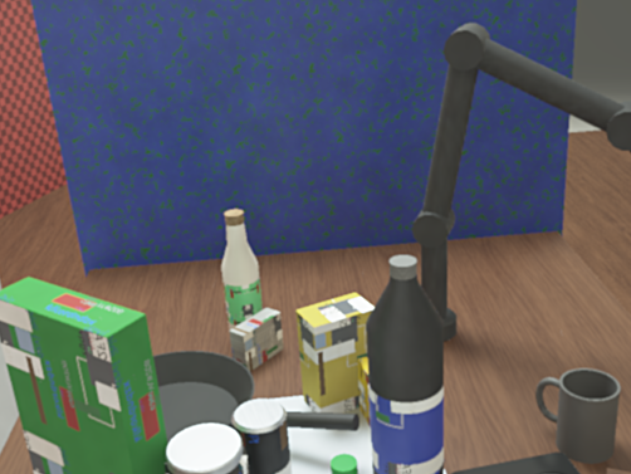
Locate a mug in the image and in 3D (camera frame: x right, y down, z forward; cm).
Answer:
(583, 416), at (33.4, 22.4, 98.8)

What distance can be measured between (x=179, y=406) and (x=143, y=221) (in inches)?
22.02

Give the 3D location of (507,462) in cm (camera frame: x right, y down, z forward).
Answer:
(24.5, 28.7, 101.3)

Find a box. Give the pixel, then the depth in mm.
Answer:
(332,352), 1095 mm

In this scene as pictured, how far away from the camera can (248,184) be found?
1.614 metres

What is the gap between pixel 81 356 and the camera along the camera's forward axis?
814 millimetres

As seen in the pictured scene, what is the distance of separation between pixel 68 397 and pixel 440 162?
0.635 meters

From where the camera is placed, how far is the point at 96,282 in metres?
1.608

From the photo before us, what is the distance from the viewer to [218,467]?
0.821 meters

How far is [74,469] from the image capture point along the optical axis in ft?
2.987

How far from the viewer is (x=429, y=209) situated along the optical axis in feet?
4.039

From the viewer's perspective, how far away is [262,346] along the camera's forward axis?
1.272 metres

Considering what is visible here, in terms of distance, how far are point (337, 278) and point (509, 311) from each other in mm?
342

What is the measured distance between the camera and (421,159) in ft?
5.293

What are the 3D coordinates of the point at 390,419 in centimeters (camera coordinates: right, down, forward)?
(8.6, 20.9, 90.7)
